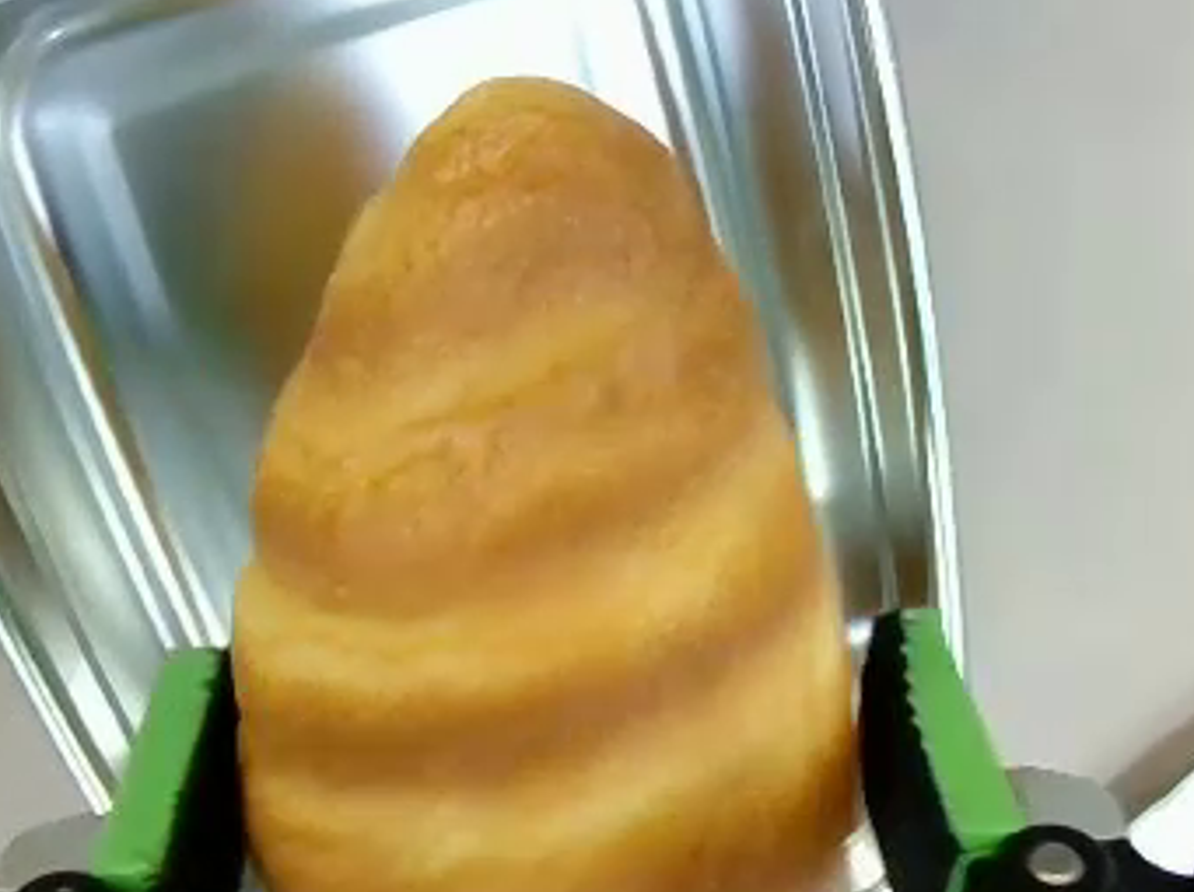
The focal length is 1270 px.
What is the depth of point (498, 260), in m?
0.112
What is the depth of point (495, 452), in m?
0.113
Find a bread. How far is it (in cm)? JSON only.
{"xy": [530, 578], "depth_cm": 11.3}
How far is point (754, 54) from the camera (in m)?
0.176
